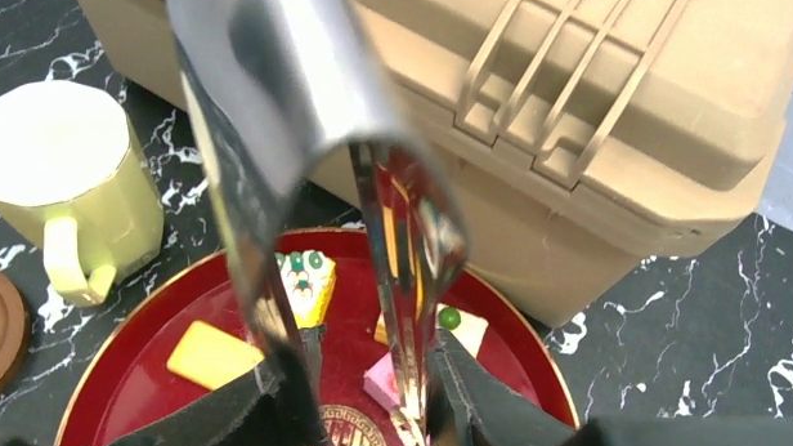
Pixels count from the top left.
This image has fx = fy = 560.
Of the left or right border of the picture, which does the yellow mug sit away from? Right.
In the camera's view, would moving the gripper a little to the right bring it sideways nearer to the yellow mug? No.
